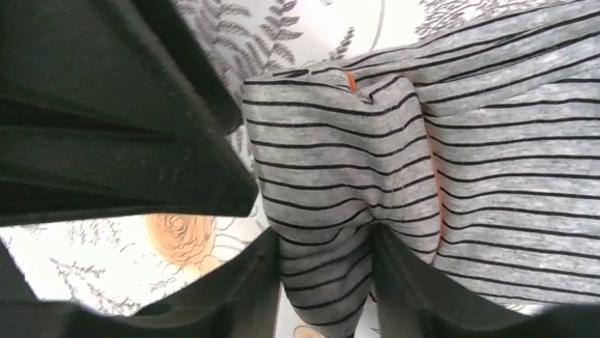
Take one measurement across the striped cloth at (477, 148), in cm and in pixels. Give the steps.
Real size: about 9.6 cm
Edge pixels: (451, 31), (512, 301)
Apparent size = sqrt((512 - 451)^2 + (301 - 31)^2) = 277 px
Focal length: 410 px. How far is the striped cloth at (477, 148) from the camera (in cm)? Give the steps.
Distance from the camera = focal length * real size / apparent size = 410 * 9.6 / 277 = 14.2 cm
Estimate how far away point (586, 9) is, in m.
0.123
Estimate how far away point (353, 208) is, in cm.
12.7
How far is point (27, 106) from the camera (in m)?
0.087
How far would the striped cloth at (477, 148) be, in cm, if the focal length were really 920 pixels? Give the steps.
Distance from the camera = focal length * real size / apparent size = 920 * 9.6 / 277 = 31.9 cm
